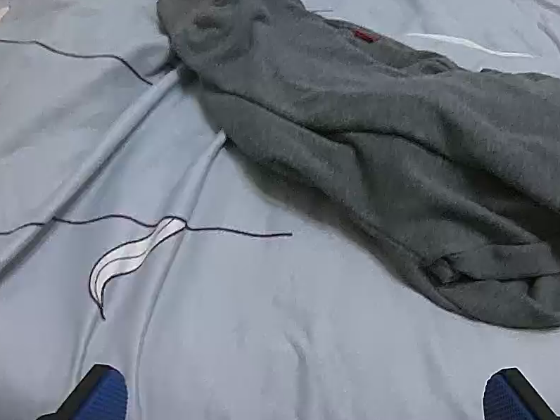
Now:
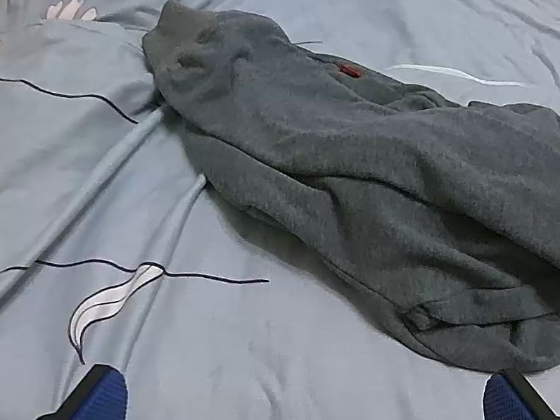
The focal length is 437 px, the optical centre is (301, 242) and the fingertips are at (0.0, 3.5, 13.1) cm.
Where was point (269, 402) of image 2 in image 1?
[297, 356]
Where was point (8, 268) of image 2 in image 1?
[24, 224]
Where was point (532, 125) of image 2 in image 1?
[546, 91]
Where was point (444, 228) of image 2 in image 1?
[466, 184]
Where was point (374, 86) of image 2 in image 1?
[389, 51]
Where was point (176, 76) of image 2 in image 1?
[193, 37]
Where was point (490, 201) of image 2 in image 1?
[509, 157]
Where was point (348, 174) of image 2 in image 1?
[372, 130]
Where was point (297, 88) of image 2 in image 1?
[314, 51]
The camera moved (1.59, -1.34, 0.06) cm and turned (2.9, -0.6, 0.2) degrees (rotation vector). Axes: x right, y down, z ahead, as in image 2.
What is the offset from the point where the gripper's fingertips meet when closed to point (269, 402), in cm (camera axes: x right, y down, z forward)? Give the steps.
Same point in image 1: (297, 356)
Lens distortion: small
Without the rotation = (297, 356) rotated by (-2.9, 0.6, -0.2) degrees = (302, 380)
Parallax in x = 302 - 269 = 33 px
Pixels from centre = 302 - 301 = 1 px
Depth = (focal length * move right - pixels from centre * move ahead) / parallax = (437 * 1.59 - 1 * 0.06) / 33 = (694.83 - 0.06) / 33 = 694.77 / 33 = 21.1 cm
Right of the camera: about -1.6 cm
Down from the camera: about 8.1 cm
Offset = (right, down, depth) - fingertips = (-1.6, 8.1, 21.1) - (0.0, 3.5, 13.1) = (-1.6, 4.6, 8.0) cm
Between the fingers? no
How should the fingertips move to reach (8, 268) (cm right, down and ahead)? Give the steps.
Same point in image 1: (24, 224)
Lens distortion: too large to triangulate
Depth by eye: about 21.6 cm
Right of the camera: about -17.4 cm
Down from the camera: about 1.5 cm
Offset = (right, down, depth) - fingertips = (-17.4, 1.5, 21.6) - (0.0, 3.5, 13.1) = (-17.4, -2.0, 8.5) cm
Between the fingers? no
